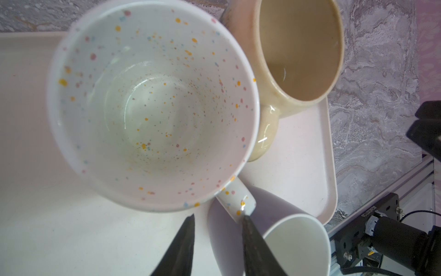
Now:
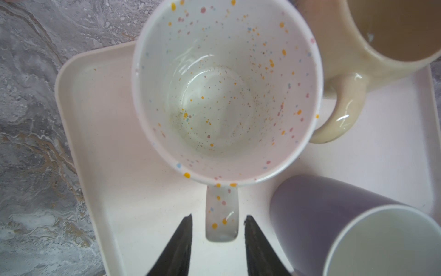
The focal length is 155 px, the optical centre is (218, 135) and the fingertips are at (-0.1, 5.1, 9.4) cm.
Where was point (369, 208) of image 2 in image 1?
[284, 216]
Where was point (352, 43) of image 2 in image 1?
[266, 82]
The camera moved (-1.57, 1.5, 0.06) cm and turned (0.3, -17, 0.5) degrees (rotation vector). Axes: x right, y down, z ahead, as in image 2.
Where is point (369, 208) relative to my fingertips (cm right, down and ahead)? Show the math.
In image 1: (284, 216)
Lens distortion: small
Without the rotation = (284, 216) rotated by (-0.3, 17, -0.5) degrees = (350, 233)
Parallax in y = 233 - 208 = 25 px
Pixels from centre = 233 - 135 = 98 px
Depth = (focal length × move down - pixels from centre × move ahead) / parallax = (155 × 1.5 - 98 × 0.06) / 25 = (232.5 - 5.88) / 25 = 226.62 / 25 = 9.1 cm
Right of the camera ≈ 9.0 cm
Down from the camera ≈ 4.0 cm
Offset = (right, down, depth) - fingertips = (9.0, 4.0, 9.1) - (-0.1, 5.1, 9.4) = (9.1, -1.1, -0.3) cm
Between the fingers? no
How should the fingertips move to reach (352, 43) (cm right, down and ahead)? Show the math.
In image 1: (266, 82)
Lens distortion: small
Without the rotation = (266, 82) rotated by (-0.3, 17, -0.5) degrees = (323, 74)
Parallax in y = 74 - 43 = 31 px
Pixels from centre = 74 - 135 = -61 px
Depth = (focal length × move down - pixels from centre × move ahead) / parallax = (155 × 1.5 - (-61) × 0.06) / 31 = (232.5 - (-3.66)) / 31 = 236.16 / 31 = 7.6 cm
Right of the camera ≈ 6.6 cm
Down from the camera ≈ -4.2 cm
Offset = (right, down, depth) - fingertips = (6.6, -4.2, 7.6) - (-0.1, 5.1, 9.4) = (6.7, -9.3, -1.8) cm
Between the fingers? no
